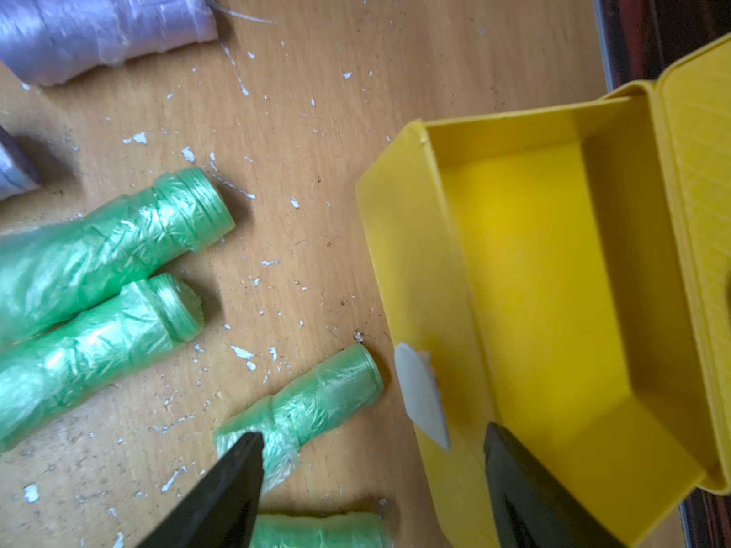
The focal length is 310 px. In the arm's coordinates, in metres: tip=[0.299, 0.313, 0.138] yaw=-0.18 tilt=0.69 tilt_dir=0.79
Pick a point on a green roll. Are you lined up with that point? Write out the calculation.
Green roll: pixel (317, 403)
Going straight down, the gripper lands at: (289, 365)
Gap right in the picture ≈ 0.010 m
Gap up in the picture ≈ -0.015 m
Picture right, in the arm's axes = (cos(yaw), sin(yaw)) = (cos(-0.18), sin(-0.18)) = (0.984, -0.179)
Picture up, in the arm's axes = (-sin(yaw), cos(yaw)) = (0.179, 0.984)
Move = gap right × picture right + gap up × picture up = 0.010 × (0.984, -0.179) + (-0.015) × (0.179, 0.984) = (0.007, -0.017) m
Target = tip + move = (0.299, 0.313) + (0.007, -0.017) = (0.306, 0.296) m
Distance to move = √(0.007² + (-0.017)²) = 0.018 m
Lined up (within 0.02 m)? 0.018 < 0.02, so yes
